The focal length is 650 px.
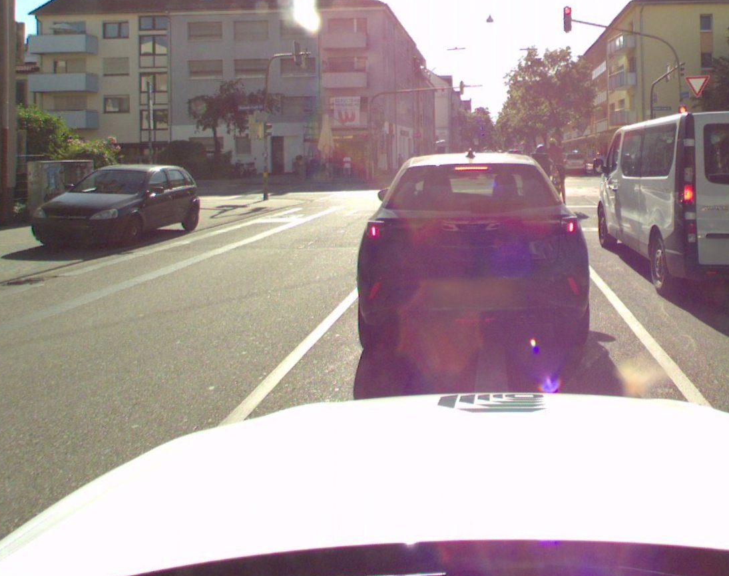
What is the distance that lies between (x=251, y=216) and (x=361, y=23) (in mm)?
32065

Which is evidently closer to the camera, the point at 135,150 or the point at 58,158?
the point at 58,158

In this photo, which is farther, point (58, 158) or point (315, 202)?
point (315, 202)

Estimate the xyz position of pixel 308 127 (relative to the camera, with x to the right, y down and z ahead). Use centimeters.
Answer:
(-370, -1093, 4491)

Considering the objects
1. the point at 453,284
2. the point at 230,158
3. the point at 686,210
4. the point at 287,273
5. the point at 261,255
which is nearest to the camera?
the point at 453,284

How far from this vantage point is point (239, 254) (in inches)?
431

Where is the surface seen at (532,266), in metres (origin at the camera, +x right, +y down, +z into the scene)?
(1.23, -0.14, 4.60)

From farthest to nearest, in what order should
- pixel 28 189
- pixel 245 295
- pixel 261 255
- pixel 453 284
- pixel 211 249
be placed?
pixel 28 189, pixel 211 249, pixel 261 255, pixel 245 295, pixel 453 284

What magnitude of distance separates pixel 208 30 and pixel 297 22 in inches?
263

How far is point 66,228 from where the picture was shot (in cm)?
1220

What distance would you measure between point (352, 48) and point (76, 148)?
29958 mm

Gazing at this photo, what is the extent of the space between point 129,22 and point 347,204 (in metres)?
36.4

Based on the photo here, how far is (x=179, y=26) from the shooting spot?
1885 inches

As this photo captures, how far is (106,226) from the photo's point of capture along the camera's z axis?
1224 centimetres

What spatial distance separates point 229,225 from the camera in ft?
53.0

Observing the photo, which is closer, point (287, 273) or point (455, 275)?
point (455, 275)

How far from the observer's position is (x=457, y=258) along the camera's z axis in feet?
15.0

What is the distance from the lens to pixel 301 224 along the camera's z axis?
15.2 meters

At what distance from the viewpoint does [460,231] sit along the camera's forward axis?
4.61 meters

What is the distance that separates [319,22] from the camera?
45730 millimetres

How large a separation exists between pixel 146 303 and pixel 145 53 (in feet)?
158

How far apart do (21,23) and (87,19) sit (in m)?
36.5

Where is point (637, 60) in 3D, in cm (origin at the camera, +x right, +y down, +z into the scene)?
(1962, -1582, 4201)
